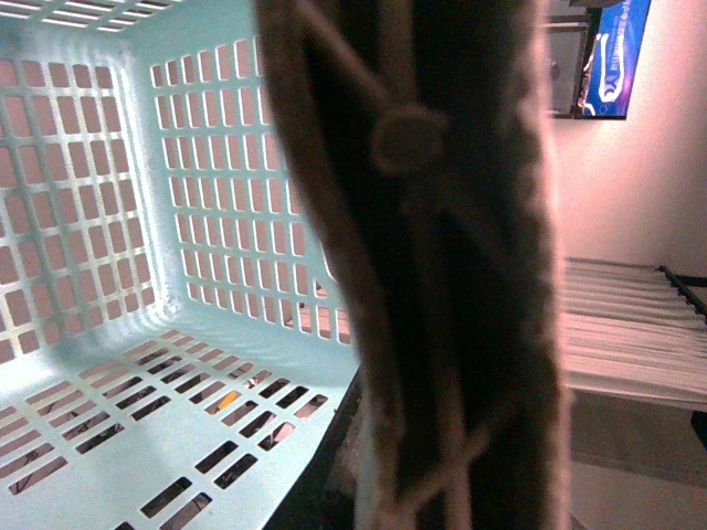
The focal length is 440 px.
the surface at x=19, y=228 minus the surface at x=165, y=512 depth: 52 millimetres
the surface at x=199, y=74 range from camera: 280 millimetres
